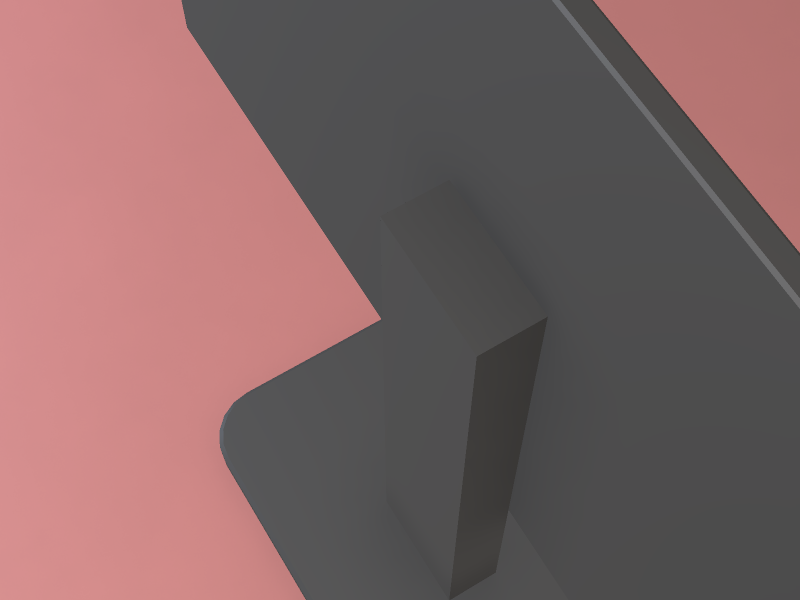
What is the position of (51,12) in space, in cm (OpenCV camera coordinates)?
(-19.3, -15.9, 84.4)

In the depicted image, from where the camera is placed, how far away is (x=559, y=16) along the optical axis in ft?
1.135

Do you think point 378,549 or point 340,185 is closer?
point 340,185

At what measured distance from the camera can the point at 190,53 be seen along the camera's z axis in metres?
0.832

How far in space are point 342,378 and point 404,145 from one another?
25.2cm

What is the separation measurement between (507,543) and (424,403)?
0.602ft

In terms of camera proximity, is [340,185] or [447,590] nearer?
[340,185]

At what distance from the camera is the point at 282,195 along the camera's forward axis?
31.20 inches

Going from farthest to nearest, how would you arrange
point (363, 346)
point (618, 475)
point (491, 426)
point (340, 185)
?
1. point (363, 346)
2. point (340, 185)
3. point (491, 426)
4. point (618, 475)

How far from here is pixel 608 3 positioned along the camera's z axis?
847 mm

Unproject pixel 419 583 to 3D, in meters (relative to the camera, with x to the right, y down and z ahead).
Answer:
(0.009, 0.129, 0.691)

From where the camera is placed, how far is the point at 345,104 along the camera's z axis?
0.542 metres

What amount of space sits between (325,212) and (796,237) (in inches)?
10.56

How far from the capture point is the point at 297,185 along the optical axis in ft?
2.222

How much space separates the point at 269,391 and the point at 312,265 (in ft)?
0.251

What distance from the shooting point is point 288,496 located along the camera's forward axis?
0.709 m

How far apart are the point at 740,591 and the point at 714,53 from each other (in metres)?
0.469

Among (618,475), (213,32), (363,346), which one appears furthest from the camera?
(363,346)

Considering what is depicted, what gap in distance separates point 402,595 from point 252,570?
0.072 metres

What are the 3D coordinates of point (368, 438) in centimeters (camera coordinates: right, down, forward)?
(-1.5, 6.6, 72.2)

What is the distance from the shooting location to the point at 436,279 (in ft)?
1.498

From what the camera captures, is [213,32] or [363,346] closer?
[213,32]

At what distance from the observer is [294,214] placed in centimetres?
78.7
